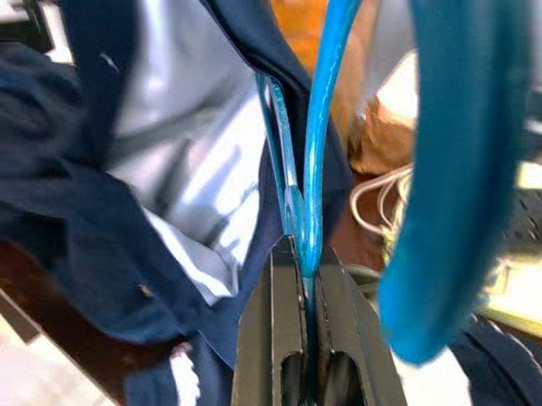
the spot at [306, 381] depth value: 69 mm
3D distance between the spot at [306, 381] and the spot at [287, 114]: 82 mm
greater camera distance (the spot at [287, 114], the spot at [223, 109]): the spot at [223, 109]
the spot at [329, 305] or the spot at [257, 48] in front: the spot at [329, 305]
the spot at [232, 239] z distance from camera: 203 mm
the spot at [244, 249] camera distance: 196 mm
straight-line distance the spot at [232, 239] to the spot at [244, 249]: 11 mm
